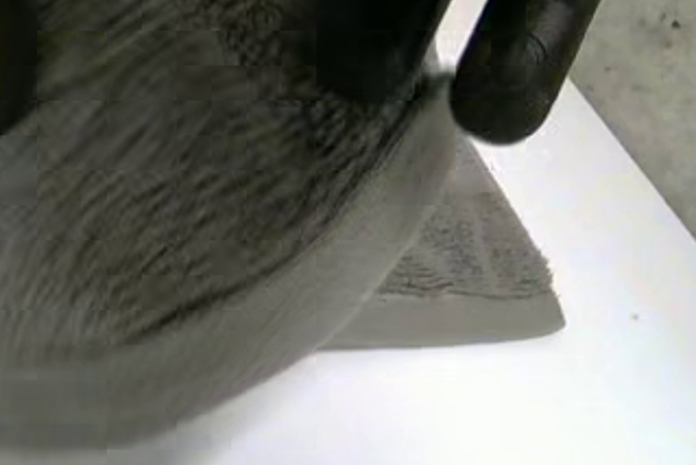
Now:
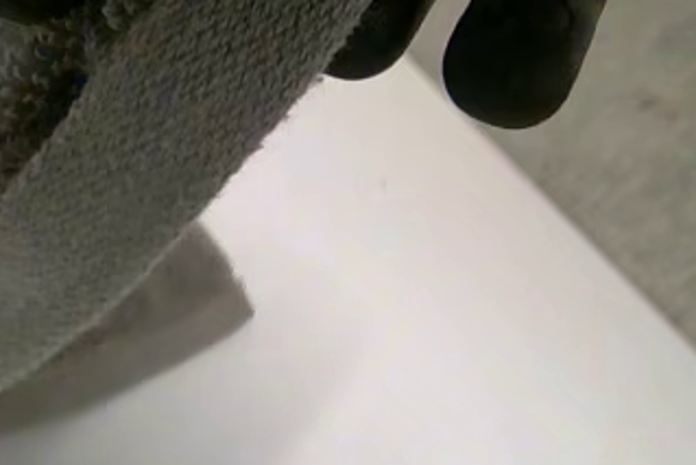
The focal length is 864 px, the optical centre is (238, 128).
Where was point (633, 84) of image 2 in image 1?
out of view
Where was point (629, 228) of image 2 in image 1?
out of view
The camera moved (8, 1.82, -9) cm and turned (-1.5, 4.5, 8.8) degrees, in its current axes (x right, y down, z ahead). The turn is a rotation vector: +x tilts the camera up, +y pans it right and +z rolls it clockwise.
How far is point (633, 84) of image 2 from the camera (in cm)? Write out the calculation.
Match in image 1: out of view, so can't triangulate
Estimated depth ≈ 62.6 cm
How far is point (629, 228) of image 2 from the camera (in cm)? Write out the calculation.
Match in image 1: out of view, so can't triangulate
Estimated depth ≈ 65.0 cm
